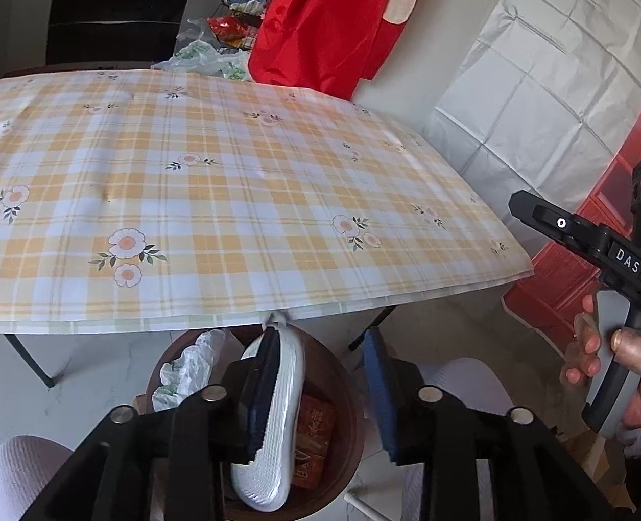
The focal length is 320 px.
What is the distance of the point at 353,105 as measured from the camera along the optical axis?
0.751 m

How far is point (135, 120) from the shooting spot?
38.7 cm

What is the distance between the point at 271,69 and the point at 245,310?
694 millimetres

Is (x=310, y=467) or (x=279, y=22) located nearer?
(x=310, y=467)

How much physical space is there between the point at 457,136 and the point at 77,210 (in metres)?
1.005

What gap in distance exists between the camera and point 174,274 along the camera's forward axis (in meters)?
0.264

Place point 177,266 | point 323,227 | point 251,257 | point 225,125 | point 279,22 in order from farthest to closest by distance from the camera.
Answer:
point 279,22
point 225,125
point 323,227
point 251,257
point 177,266

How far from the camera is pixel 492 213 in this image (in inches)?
26.83

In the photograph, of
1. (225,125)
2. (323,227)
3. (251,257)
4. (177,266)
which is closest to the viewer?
(177,266)

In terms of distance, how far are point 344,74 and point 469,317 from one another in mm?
997

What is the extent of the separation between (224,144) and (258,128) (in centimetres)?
9.3

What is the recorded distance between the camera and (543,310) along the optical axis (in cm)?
94.6

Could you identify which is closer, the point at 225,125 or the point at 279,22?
the point at 225,125

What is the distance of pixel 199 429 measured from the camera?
2.48 inches

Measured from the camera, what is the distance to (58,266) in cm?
21.1

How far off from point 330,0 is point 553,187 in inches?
32.40

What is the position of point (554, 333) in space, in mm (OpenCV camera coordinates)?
(917, 292, 956)

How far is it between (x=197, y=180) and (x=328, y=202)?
179 millimetres

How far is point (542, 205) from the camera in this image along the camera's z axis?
6.29 inches

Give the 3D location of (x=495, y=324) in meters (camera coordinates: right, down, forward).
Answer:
(0.696, 0.256, 1.095)

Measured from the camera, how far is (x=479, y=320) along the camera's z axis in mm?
1132

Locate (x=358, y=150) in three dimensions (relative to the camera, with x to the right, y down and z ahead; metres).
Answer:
(0.076, -0.216, 0.592)
